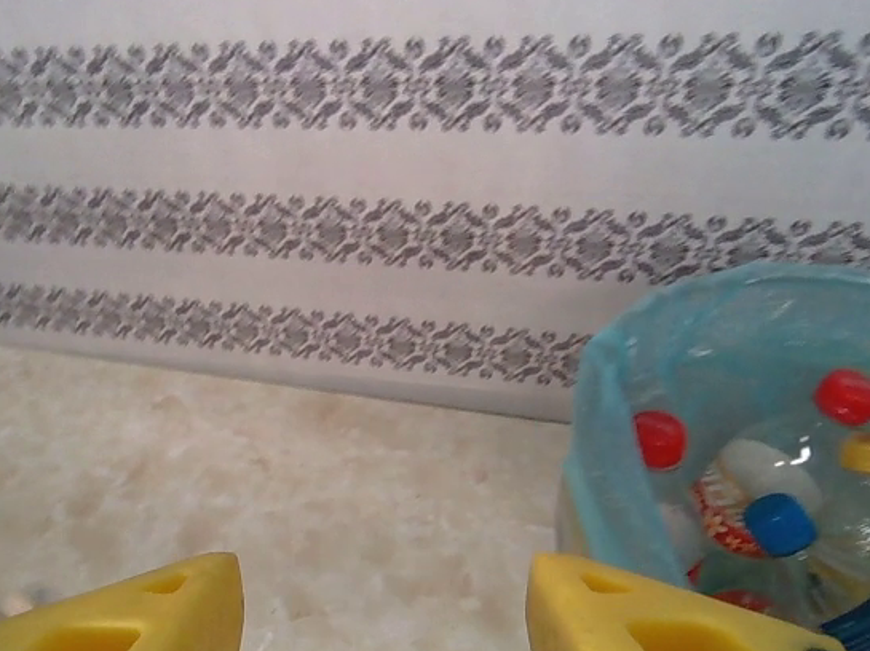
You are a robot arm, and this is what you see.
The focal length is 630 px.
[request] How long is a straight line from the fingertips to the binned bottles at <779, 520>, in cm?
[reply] roughly 33.0 cm
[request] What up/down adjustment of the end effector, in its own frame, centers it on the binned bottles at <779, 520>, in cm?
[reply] down 15.9 cm
